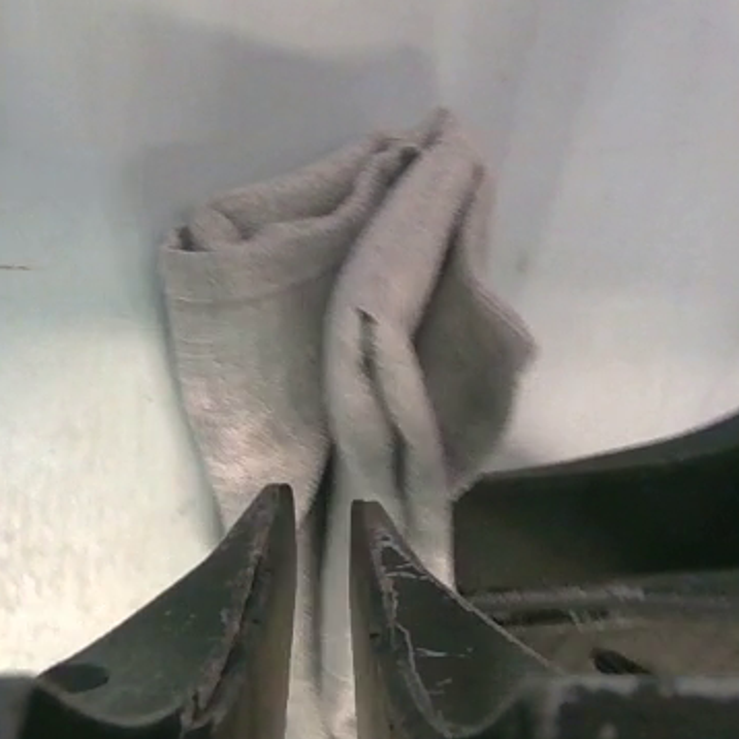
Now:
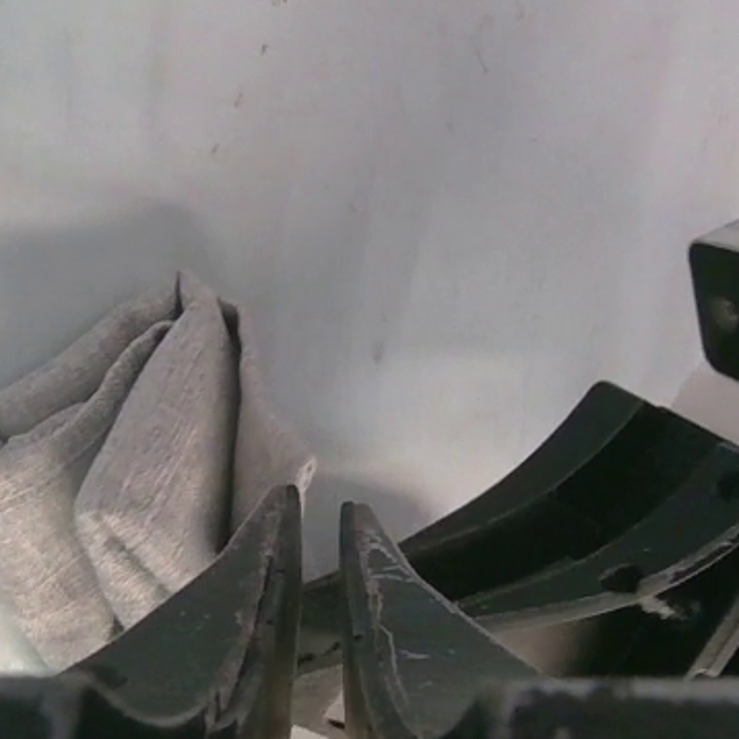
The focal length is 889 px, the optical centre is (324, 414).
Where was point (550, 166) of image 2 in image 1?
[718, 55]
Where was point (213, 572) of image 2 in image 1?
on the gripper
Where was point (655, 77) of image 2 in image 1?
out of view
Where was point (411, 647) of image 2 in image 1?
on the gripper
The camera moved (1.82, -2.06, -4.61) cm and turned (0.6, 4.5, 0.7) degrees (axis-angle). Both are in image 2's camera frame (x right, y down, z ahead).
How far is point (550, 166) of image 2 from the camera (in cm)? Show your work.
Same point in image 1: (718, 55)
Lens distortion: small
Corrected for the turn = (718, 55) rotated by (-0.6, -4.5, -0.7) degrees = (632, 72)
Shift in y = 72 - 166 = -94 px
Pixels from centre = 72 - 414 = -342 px
Depth = (focal length × move down - pixels from centre × move ahead) / shift = (889 × (-2.06) - (-342) × (-4.61)) / (-94) = (-1831.34 - 1576.62) / (-94) = -3407.96 / (-94) = 36.3 cm
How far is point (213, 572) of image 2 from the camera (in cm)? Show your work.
Same point in image 1: it moves with the camera, so can't triangulate
Depth ≈ 10.6 cm
